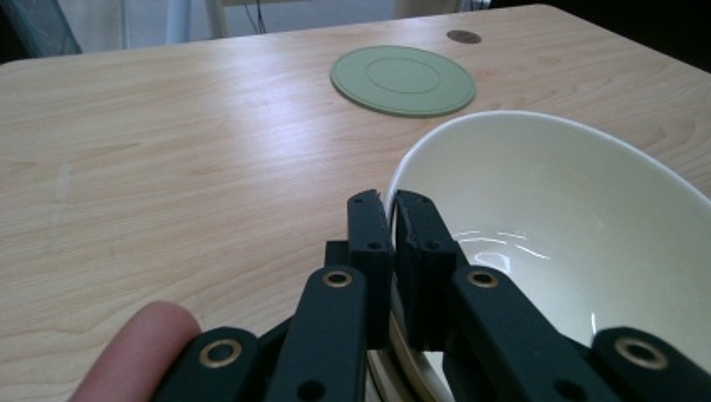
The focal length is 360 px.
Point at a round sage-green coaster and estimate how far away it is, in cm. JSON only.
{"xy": [403, 81], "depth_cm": 39.1}
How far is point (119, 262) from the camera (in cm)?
21.8
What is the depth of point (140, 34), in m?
1.940
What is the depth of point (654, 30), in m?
0.973
